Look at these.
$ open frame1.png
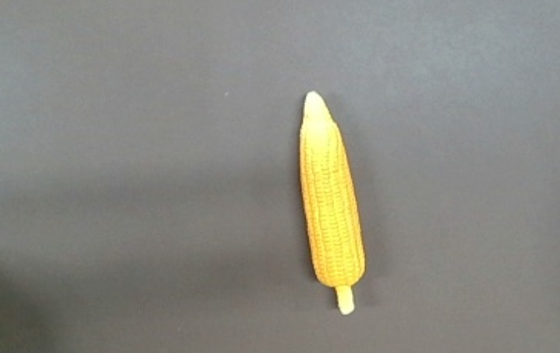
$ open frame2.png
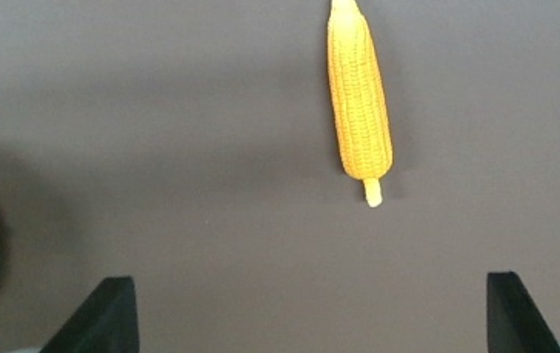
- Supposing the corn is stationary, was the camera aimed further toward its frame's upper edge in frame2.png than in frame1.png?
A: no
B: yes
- A
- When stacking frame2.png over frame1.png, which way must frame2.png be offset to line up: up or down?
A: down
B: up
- A
